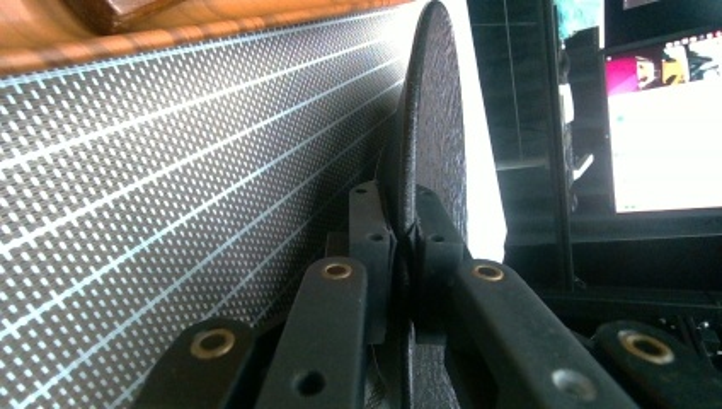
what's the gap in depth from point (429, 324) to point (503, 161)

165.6 centimetres

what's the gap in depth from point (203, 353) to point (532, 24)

155.8 centimetres

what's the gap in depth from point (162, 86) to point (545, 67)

100.7 centimetres

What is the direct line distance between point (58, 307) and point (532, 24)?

191.9 centimetres

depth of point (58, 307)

7.1 centimetres

